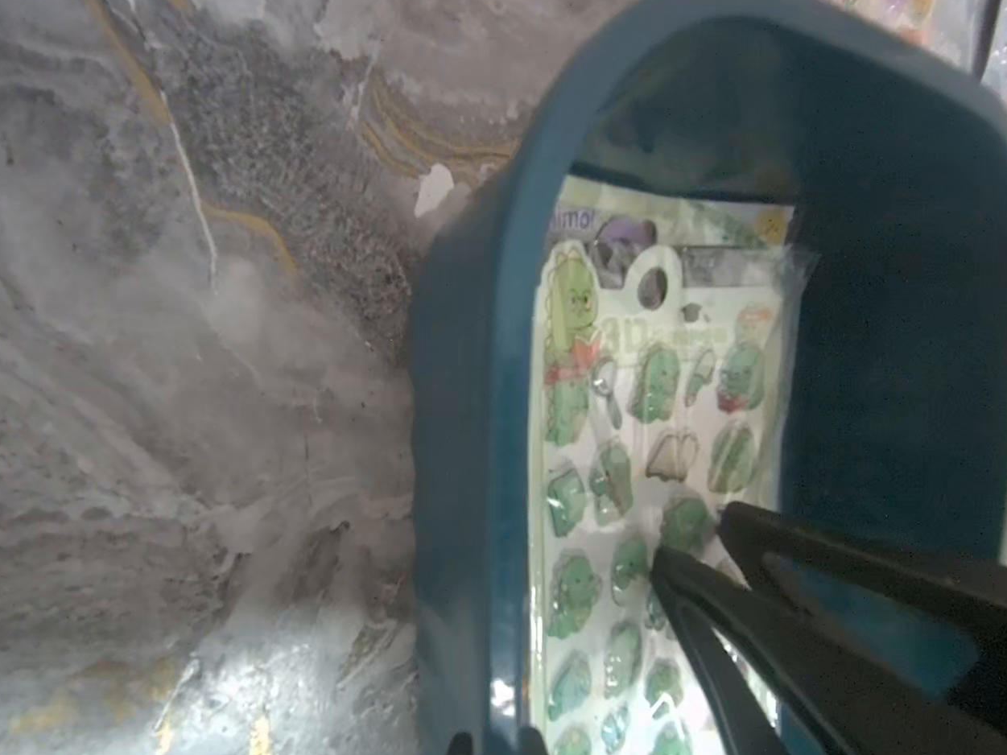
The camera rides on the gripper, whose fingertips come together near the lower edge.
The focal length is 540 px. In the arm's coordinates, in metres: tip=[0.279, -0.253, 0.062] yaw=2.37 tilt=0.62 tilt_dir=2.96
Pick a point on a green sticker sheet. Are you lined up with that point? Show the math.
Green sticker sheet: pixel (673, 280)
Where the gripper would land if it went straight down: (400, 640)
Gap right in the picture ≈ 0.071 m
Gap up in the picture ≈ 0.083 m
Picture right, in the arm's axes = (cos(yaw), sin(yaw)) = (cos(2.37), sin(2.37)) = (-0.717, 0.697)
Picture up, in the arm's axes = (-sin(yaw), cos(yaw)) = (-0.697, -0.717)
Move = gap right · picture right + gap up · picture up = 0.071 · (-0.717, 0.697) + 0.083 · (-0.697, -0.717) = (-0.109, -0.010) m
Target = tip + move = (0.279, -0.253) + (-0.109, -0.010) = (0.170, -0.263) m
Distance to move = √((-0.109)² + (-0.010)²) = 0.109 m
Lined up (within 0.02 m)? 0.109 ≥ 0.02, so no
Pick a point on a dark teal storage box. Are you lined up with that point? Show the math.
Dark teal storage box: pixel (914, 404)
Where the gripper would land if it went straight down: (400, 640)
Gap right in the picture ≈ 0.132 m
Gap up in the picture ≈ 0.053 m
Picture right, in the arm's axes = (cos(yaw), sin(yaw)) = (cos(2.37), sin(2.37)) = (-0.717, 0.697)
Picture up, in the arm's axes = (-sin(yaw), cos(yaw)) = (-0.697, -0.717)
Move = gap right · picture right + gap up · picture up = 0.132 · (-0.717, 0.697) + 0.053 · (-0.697, -0.717) = (-0.132, 0.054) m
Target = tip + move = (0.279, -0.253) + (-0.132, 0.054) = (0.147, -0.199) m
Distance to move = √((-0.132)² + 0.054²) = 0.143 m
Lined up (within 0.02 m)? 0.143 ≥ 0.02, so no
